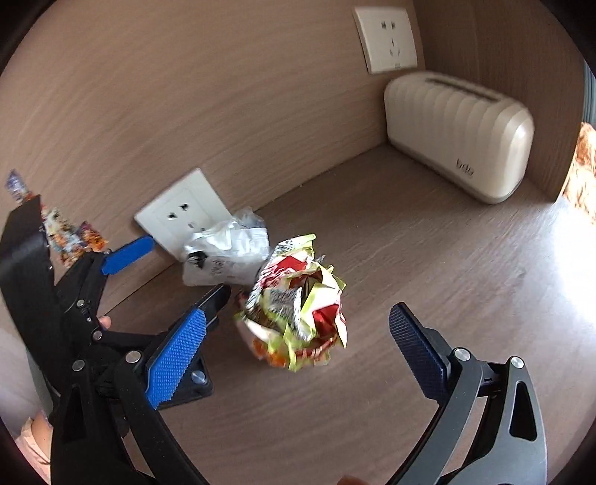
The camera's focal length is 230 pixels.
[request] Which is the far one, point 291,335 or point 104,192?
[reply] Point 104,192
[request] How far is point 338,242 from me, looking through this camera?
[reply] Around 204 mm
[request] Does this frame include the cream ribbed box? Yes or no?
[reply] Yes
